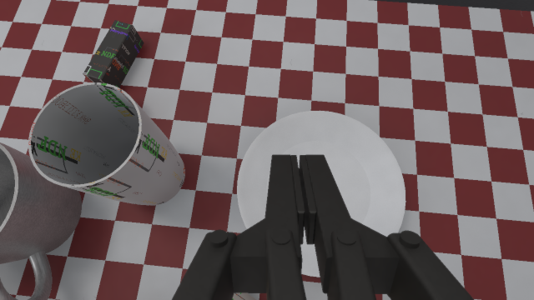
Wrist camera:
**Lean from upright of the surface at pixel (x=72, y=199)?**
8 degrees

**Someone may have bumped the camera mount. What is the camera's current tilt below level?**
72 degrees

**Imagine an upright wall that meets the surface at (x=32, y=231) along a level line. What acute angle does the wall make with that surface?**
4 degrees

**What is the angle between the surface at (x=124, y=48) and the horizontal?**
89 degrees

